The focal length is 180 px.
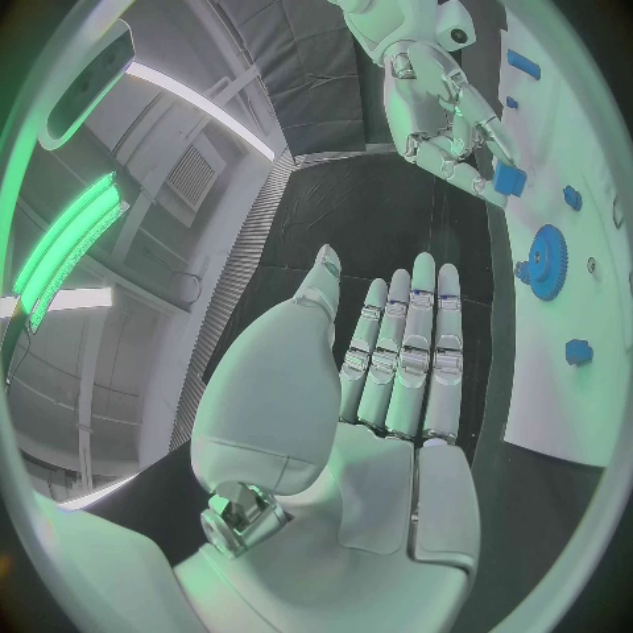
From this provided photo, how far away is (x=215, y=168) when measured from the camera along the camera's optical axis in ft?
5.705

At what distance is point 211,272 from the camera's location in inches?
62.20

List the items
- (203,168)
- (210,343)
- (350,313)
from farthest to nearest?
1. (203,168)
2. (210,343)
3. (350,313)

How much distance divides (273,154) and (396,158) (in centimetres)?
147.4

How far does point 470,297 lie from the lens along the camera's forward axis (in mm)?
555

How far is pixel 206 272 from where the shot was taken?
1.598 m

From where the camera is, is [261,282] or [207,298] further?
[207,298]

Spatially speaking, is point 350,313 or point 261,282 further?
point 261,282

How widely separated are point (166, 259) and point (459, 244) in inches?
98.55

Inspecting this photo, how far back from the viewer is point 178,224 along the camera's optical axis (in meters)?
1.582

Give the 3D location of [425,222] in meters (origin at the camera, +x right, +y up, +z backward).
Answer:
(0.506, 0.362, -0.720)

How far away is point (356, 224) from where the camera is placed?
894mm

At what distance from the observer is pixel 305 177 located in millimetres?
1236

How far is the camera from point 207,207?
1.794 meters

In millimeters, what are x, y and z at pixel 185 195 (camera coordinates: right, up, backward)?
(-1529, 1115, -1544)

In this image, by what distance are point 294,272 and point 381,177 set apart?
70.0 centimetres

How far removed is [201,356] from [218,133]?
2197 mm

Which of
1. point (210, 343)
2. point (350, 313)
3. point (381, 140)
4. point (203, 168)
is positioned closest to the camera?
point (350, 313)

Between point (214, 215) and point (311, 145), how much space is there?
133.3 cm

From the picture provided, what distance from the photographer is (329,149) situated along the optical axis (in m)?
1.126

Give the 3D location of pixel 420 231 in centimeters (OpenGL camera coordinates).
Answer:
(47.1, 32.0, -72.1)

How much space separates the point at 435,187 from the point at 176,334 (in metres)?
2.321
